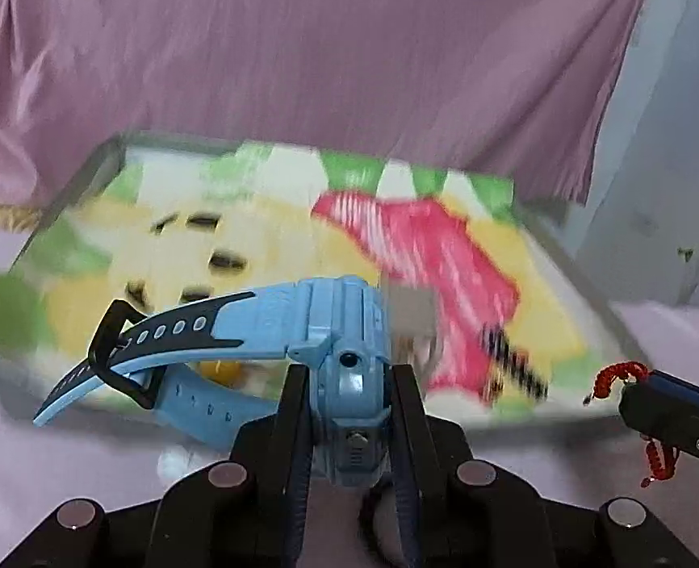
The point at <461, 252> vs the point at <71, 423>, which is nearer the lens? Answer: point at <71, 423>
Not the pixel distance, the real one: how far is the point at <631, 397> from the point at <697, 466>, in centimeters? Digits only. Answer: 17.6
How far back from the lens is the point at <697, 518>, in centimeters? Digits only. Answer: 21.8
